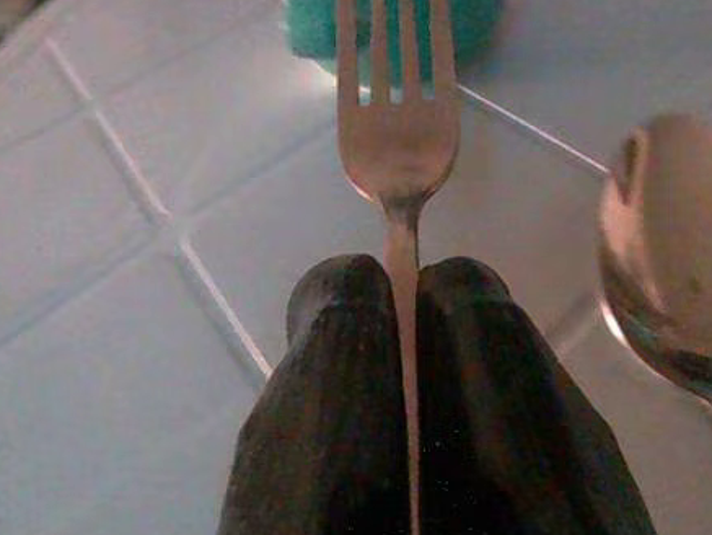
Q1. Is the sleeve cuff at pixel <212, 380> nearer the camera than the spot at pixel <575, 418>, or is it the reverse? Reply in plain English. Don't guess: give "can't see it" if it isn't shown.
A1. can't see it

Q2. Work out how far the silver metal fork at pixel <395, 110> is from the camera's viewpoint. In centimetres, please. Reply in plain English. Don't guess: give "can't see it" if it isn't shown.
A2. Measured from the camera, the silver metal fork at pixel <395, 110> is 12.3 centimeters away.

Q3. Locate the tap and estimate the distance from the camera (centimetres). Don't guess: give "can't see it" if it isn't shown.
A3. can't see it

